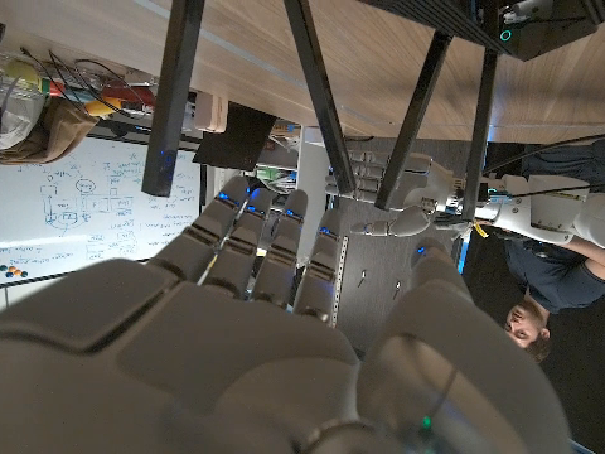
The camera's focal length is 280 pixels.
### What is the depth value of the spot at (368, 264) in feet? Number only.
7.1

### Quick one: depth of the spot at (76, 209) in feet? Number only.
5.5

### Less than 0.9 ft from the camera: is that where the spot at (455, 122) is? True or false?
false

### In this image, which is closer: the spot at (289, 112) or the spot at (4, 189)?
spot at (289, 112)

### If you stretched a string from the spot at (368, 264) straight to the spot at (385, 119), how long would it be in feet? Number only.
5.4

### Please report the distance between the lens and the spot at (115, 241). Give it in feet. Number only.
6.1

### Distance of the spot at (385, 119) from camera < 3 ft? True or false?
true

